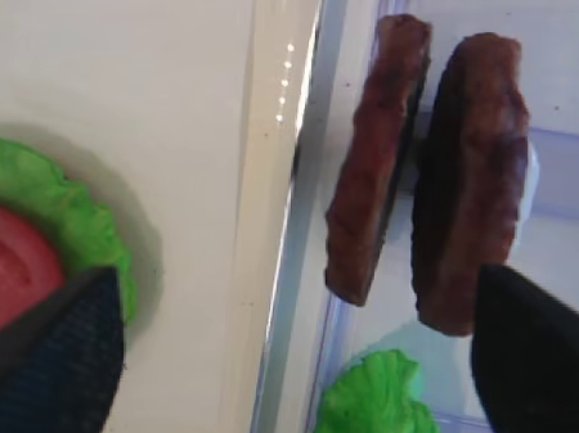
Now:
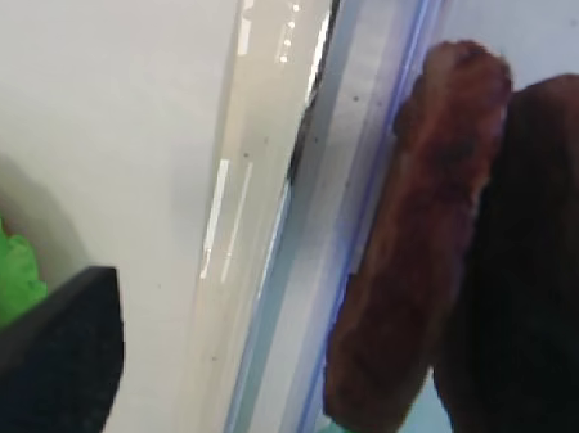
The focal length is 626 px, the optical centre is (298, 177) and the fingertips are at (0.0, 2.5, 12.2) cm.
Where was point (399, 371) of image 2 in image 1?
[361, 218]
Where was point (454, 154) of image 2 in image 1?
[389, 78]
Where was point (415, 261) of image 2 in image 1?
[366, 145]
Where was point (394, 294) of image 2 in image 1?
[354, 170]
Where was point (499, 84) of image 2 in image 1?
[420, 33]
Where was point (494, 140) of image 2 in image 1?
[415, 67]
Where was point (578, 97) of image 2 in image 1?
[477, 42]
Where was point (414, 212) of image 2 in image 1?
[364, 115]
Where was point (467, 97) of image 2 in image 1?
[399, 44]
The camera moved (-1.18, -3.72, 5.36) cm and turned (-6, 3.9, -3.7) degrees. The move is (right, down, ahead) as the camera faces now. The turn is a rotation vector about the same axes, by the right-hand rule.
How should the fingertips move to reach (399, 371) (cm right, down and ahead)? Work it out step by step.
Same point in image 1: (361, 218)
Lens distortion: small
Corrected for the turn = (361, 218) rotated by (6, -3.9, 3.7) degrees = (317, 155)
Disparity in y = 155 - 371 = -216 px
Pixels from centre = 155 - 177 = -22 px
Depth = (focal length * move down - pixels from centre * move ahead) / disparity = (626 * (-3.72) - (-22) * 5.36) / (-216) = (-2328.72 - (-117.92)) / (-216) = -2210.8 / (-216) = 10.2 cm
Right of the camera = (x - centre x) * depth / focal length = (399 - 298) * 10.2 / 626 = 1.6 cm
Down from the camera = (y - centre y) * depth / focal length = (371 - 177) * 10.2 / 626 = 3.2 cm
From the fingertips = (right, down, depth) - fingertips = (1.6, 3.2, 10.2) - (0.0, 2.5, 12.2) = (1.6, 0.7, -2.0) cm
Between the fingers? yes
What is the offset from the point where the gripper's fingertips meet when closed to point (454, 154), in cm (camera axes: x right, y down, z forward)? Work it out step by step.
Same point in image 1: (389, 78)
Lens distortion: small
Corrected for the turn = (389, 78) rotated by (6, -3.9, 3.7) degrees = (356, 15)
Disparity in y = 15 - 154 = -139 px
Pixels from centre = 15 - 177 = -162 px
Depth = (focal length * move down - pixels from centre * move ahead) / disparity = (626 * (-3.72) - (-162) * 5.36) / (-139) = (-2328.72 - (-868.32)) / (-139) = -1460.4 / (-139) = 10.5 cm
Right of the camera = (x - centre x) * depth / focal length = (454 - 298) * 10.5 / 626 = 2.6 cm
Down from the camera = (y - centre y) * depth / focal length = (154 - 177) * 10.5 / 626 = -0.4 cm
From the fingertips = (right, down, depth) - fingertips = (2.6, -0.4, 10.5) - (0.0, 2.5, 12.2) = (2.6, -2.9, -1.7) cm
Between the fingers? no
